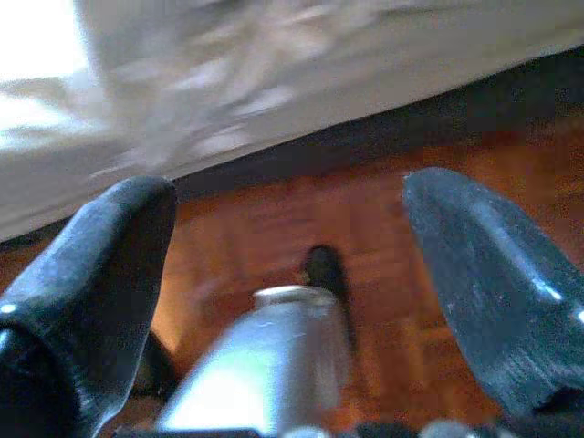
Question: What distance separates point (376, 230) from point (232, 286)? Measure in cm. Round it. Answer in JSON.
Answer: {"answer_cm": 30}

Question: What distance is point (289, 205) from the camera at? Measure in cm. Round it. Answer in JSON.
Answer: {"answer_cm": 70}

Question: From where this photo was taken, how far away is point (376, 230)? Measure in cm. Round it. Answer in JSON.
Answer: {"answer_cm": 68}

